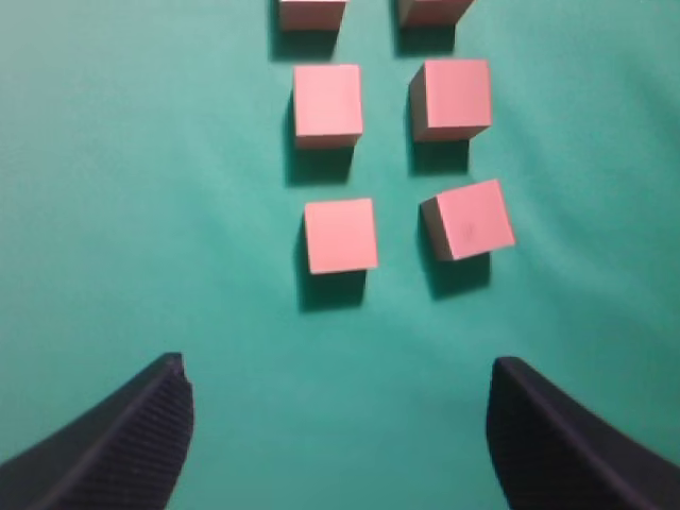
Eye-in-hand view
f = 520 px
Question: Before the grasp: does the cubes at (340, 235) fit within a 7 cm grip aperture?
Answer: Yes.

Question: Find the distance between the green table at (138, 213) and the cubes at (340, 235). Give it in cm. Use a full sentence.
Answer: Taking depth into account, the green table at (138, 213) and the cubes at (340, 235) are 9.8 cm apart.

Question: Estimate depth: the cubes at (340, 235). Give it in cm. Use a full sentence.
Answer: The camera sees the cubes at (340, 235) at a depth of 22.9 cm.

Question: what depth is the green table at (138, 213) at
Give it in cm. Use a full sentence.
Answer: The distance between the lens and the green table at (138, 213) is 24.8 cm.

